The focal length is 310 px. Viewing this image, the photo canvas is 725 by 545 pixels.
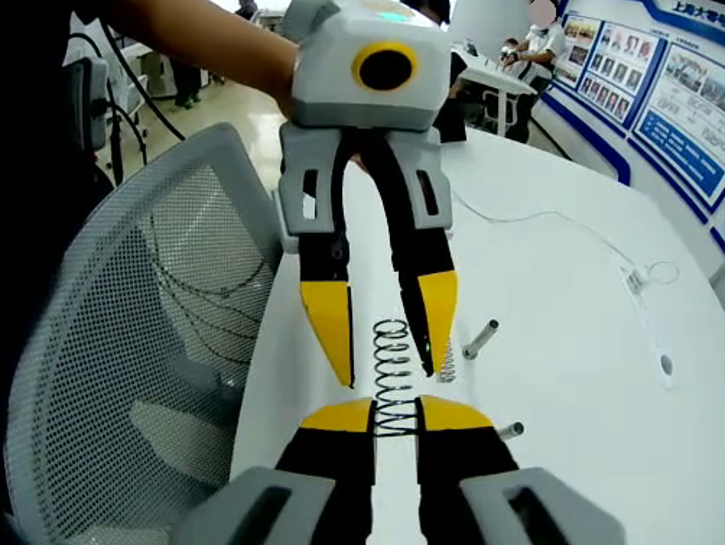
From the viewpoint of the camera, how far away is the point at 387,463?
0.221m

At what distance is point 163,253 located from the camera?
0.764 feet

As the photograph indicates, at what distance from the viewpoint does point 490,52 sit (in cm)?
334.3

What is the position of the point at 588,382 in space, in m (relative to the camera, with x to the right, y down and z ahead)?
(0.269, 0.141, 0.280)

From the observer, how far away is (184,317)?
256 mm

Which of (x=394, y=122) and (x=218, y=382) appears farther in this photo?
(x=218, y=382)

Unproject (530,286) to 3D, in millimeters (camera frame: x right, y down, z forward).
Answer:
(228, 22, 372)

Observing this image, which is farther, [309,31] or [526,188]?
[526,188]

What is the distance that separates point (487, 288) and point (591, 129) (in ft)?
11.338

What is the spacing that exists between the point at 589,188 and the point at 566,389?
0.654 m

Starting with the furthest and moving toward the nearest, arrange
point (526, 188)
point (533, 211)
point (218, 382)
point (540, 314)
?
point (526, 188) > point (533, 211) > point (540, 314) > point (218, 382)

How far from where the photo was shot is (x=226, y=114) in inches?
94.37

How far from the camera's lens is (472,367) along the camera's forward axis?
0.288 metres

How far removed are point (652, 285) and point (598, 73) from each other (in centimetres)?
341.1

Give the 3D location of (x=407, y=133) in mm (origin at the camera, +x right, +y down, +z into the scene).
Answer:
(23, -75, 152)

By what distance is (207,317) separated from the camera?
0.283 meters

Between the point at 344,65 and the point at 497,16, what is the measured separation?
16.082 feet

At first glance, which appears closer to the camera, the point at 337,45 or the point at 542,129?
the point at 337,45

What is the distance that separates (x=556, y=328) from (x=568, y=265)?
0.147m

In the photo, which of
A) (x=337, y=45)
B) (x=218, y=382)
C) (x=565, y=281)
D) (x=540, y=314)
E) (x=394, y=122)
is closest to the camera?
(x=337, y=45)

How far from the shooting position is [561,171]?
0.672 metres

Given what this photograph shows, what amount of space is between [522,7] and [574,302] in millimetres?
4879

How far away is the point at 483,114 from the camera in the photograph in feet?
6.903
